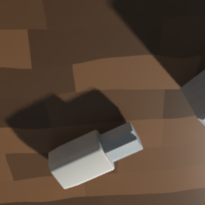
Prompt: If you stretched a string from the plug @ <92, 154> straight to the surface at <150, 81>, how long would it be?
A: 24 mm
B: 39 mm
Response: B

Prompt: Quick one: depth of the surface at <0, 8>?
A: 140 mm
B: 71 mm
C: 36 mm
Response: A

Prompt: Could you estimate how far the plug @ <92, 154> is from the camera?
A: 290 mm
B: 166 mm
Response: B

